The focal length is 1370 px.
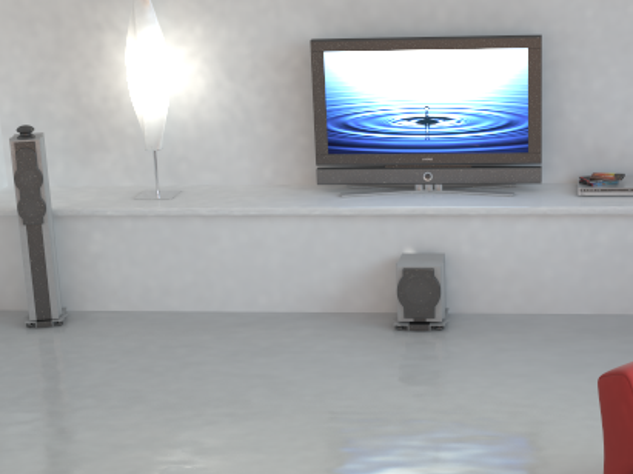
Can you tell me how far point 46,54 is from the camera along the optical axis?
8.67 meters

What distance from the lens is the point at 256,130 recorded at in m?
8.56

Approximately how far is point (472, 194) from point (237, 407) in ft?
7.24

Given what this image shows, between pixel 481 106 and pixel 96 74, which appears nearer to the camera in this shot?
pixel 481 106

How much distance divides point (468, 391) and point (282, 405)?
927 millimetres

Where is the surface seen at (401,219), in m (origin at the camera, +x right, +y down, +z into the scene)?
(0.49, -0.10, 7.92)

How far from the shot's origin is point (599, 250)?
7761mm

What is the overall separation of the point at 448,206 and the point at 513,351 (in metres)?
1.00

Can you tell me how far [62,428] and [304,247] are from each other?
2.09 m

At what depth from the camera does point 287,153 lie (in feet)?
28.1

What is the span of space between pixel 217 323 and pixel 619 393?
3486 mm

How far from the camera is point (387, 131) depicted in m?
8.18

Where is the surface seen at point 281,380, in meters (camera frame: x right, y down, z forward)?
(-0.18, 0.74, 7.02)

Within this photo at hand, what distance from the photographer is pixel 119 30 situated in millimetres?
8556

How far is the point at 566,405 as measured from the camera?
649 cm

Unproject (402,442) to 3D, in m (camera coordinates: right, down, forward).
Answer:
(0.39, 0.93, 6.16)

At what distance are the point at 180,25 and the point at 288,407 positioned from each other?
2.88 m

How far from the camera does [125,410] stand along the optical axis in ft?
22.1

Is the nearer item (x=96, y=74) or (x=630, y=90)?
(x=630, y=90)

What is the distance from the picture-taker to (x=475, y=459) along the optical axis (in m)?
5.93
